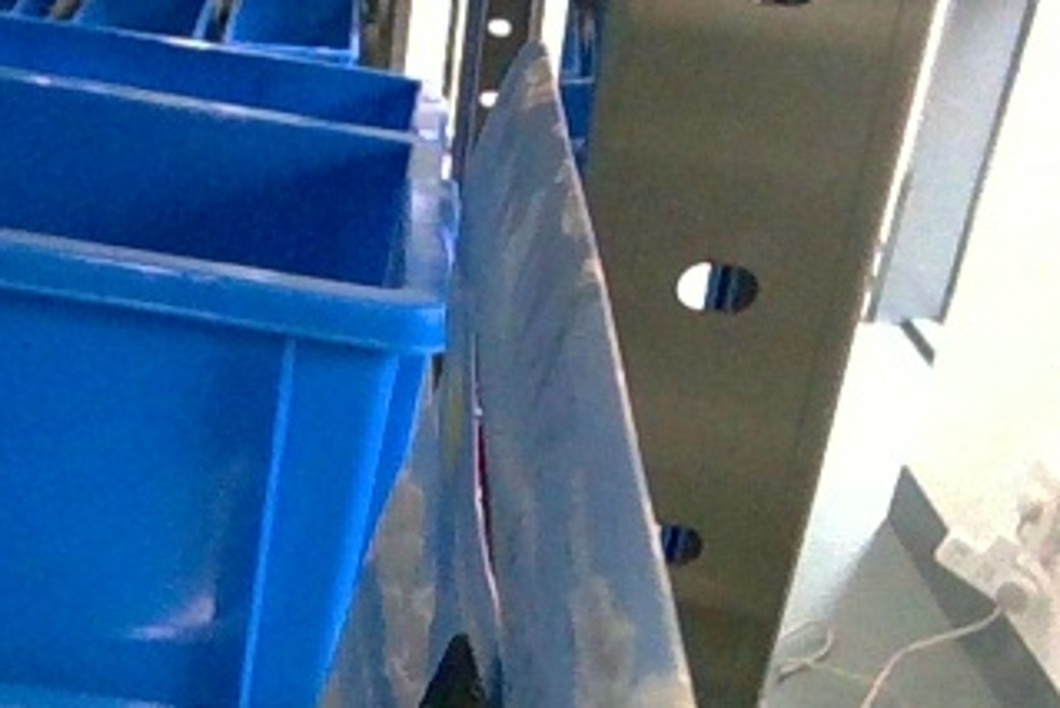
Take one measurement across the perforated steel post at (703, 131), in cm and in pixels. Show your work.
True size ≈ 4.8 cm
Edge pixels: (597, 108), (895, 175)
Size in pixels = √((895 − 597)² + (175 − 108)²) = 305 px
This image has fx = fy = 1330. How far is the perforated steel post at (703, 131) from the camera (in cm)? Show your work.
Depth = focal length × true size / size in pixels = 1330 × 4.8 / 305 = 20.9 cm
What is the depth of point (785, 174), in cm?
20.6
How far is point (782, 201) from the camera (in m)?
0.208
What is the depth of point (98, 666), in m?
0.431
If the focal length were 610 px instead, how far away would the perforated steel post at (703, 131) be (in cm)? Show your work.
Depth = focal length × true size / size in pixels = 610 × 4.8 / 305 = 9.6 cm
